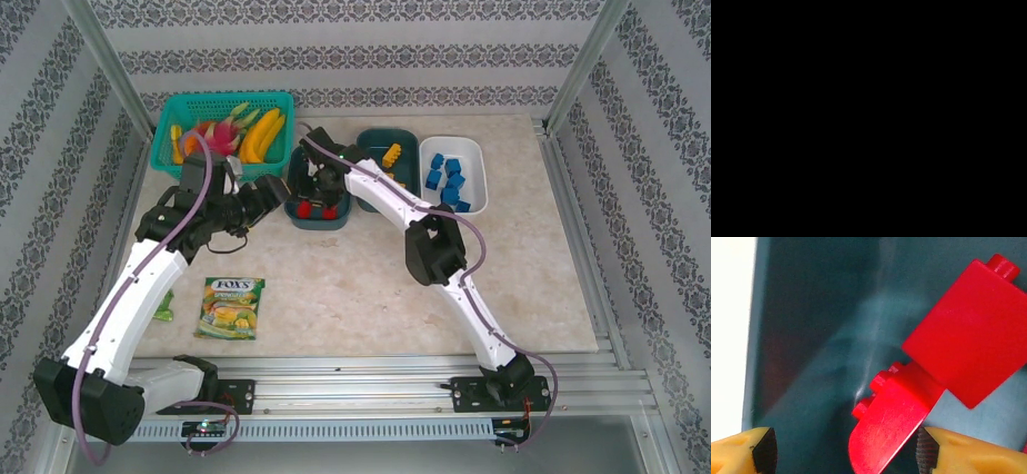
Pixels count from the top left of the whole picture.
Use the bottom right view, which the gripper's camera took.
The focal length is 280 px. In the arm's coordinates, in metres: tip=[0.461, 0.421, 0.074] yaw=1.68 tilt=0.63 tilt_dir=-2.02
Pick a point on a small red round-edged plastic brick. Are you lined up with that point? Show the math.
Small red round-edged plastic brick: pixel (892, 429)
Spot straight below the gripper: (874, 418)
Offset right in the picture ≈ 0.007 m
Offset up in the picture ≈ -0.003 m
Picture right, in the arm's axes = (cos(yaw), sin(yaw)) = (cos(1.68), sin(1.68)) = (-0.109, 0.994)
Picture up, in the arm's axes = (-sin(yaw), cos(yaw)) = (-0.994, -0.109)
Move = offset right * picture right + offset up * picture up = 0.007 * (-0.109, 0.994) + (-0.003) * (-0.994, -0.109) = (0.002, 0.007) m
Target = tip + move = (0.461, 0.421) + (0.002, 0.007) = (0.463, 0.428) m
Distance to move = sqrt(0.002^2 + 0.007^2) = 0.007 m
Lined up (within 0.02 m)? 0.007 < 0.02, so yes
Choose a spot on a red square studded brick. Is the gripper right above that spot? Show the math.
Red square studded brick: pixel (979, 339)
Spot straight below the gripper: (874, 418)
Offset right in the picture ≈ 0.035 m
Offset up in the picture ≈ 0.034 m
Picture right, in the arm's axes = (cos(yaw), sin(yaw)) = (cos(1.68), sin(1.68)) = (-0.109, 0.994)
Picture up, in the arm's axes = (-sin(yaw), cos(yaw)) = (-0.994, -0.109)
Move = offset right * picture right + offset up * picture up = 0.035 * (-0.109, 0.994) + 0.034 * (-0.994, -0.109) = (-0.038, 0.031) m
Target = tip + move = (0.461, 0.421) + (-0.038, 0.031) = (0.423, 0.452) m
Distance to move = sqrt((-0.038)^2 + 0.031^2) = 0.049 m
Lined up (within 0.02 m)? 0.049 >= 0.02, so no
